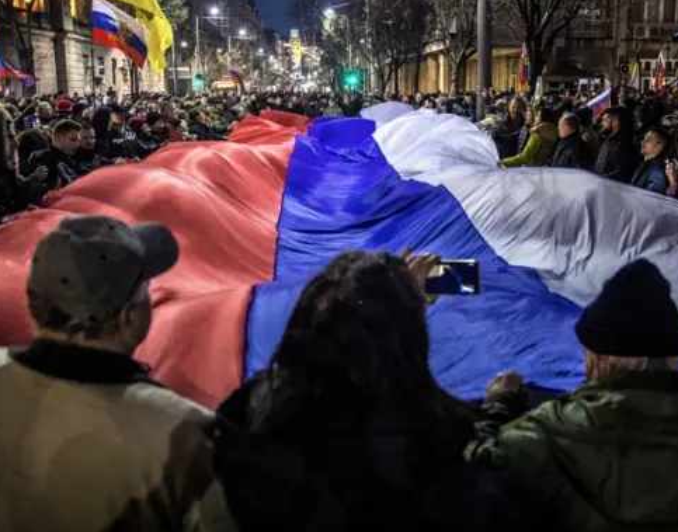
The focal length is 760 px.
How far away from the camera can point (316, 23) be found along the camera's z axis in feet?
227

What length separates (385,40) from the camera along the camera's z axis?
4015 centimetres

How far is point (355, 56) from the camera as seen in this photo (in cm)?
5747

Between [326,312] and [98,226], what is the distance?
1.83 feet

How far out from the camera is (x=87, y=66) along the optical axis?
145 ft

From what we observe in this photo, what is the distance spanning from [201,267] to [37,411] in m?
4.16

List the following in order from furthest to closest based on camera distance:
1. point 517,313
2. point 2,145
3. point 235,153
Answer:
1. point 235,153
2. point 2,145
3. point 517,313

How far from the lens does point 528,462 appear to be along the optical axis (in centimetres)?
184

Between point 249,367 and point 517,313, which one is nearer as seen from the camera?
point 249,367

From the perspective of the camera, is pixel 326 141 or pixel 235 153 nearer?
pixel 235 153

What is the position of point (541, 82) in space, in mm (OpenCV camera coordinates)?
(3579, -3256, 13313)

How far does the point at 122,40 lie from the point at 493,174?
6704 mm

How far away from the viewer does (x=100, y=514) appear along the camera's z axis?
65.8 inches

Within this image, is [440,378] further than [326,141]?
No

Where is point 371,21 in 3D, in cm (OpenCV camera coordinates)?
(175, -1321, 4068)

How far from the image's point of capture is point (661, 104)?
14.7 meters

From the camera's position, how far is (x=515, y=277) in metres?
5.50

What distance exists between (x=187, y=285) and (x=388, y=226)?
118 inches

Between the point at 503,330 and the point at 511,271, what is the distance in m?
1.21

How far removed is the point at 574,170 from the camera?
21.2 feet

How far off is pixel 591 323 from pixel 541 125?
783 cm

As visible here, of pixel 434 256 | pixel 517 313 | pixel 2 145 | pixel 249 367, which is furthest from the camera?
pixel 2 145

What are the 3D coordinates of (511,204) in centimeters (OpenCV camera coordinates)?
(149, -53, 651)
